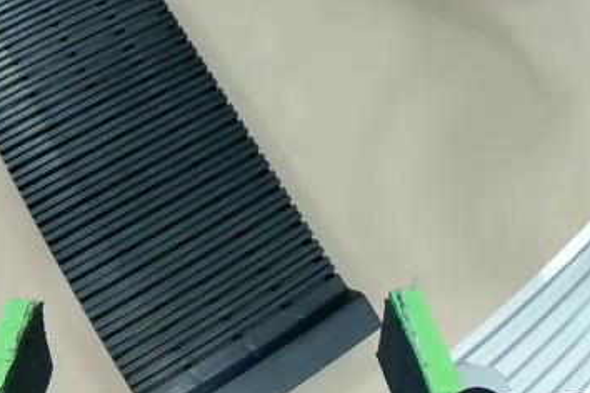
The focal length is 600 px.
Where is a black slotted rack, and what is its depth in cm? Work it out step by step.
Position in the image: (212, 297)
Edge pixels: (27, 204), (217, 85)
Size in pixels = √((217 - 27)² + (204 - 85)²) = 224 px
Real size ≈ 17.6 cm
Distance = focal length × real size / size in pixels = 600 × 17.6 / 224 = 47.1 cm
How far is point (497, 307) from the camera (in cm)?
48.8
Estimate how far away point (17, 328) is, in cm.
12.2
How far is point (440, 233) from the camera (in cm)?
49.9
